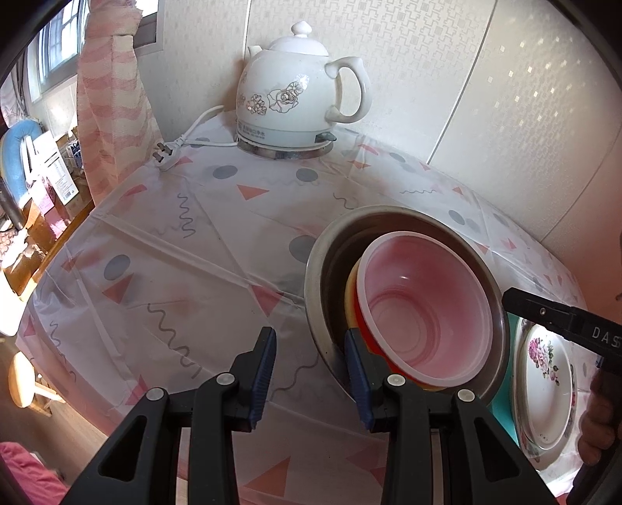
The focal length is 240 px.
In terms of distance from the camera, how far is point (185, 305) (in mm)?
167

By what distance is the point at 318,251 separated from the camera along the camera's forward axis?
0.496 feet

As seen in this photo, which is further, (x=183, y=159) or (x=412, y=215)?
(x=183, y=159)

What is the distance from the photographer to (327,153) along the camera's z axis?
324mm

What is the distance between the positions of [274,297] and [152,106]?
0.613m

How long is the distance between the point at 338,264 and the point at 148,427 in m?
0.141

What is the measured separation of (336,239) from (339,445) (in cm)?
14.4

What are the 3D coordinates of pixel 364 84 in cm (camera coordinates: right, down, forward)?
(6.3, -21.3, 20.4)

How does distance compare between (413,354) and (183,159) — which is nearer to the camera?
(413,354)

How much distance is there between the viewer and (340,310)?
143 mm

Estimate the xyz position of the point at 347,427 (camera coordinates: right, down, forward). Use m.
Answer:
(0.027, 0.108, 0.139)

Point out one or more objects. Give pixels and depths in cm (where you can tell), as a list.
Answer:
- yellow bowl [352,299]: 13.4 cm
- white ceramic kettle [296,97]: 22.7 cm
- pink curtain [113,97]
- steel bowl [323,249]: 15.3 cm
- rose plate [544,373]

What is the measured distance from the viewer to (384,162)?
0.341 m

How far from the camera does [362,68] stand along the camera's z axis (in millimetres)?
196

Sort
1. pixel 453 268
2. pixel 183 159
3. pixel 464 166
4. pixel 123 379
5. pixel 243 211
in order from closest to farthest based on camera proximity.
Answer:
pixel 123 379 → pixel 453 268 → pixel 243 211 → pixel 183 159 → pixel 464 166

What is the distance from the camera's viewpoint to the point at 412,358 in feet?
0.546

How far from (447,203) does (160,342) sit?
0.399 meters

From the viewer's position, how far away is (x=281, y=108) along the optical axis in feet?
0.777
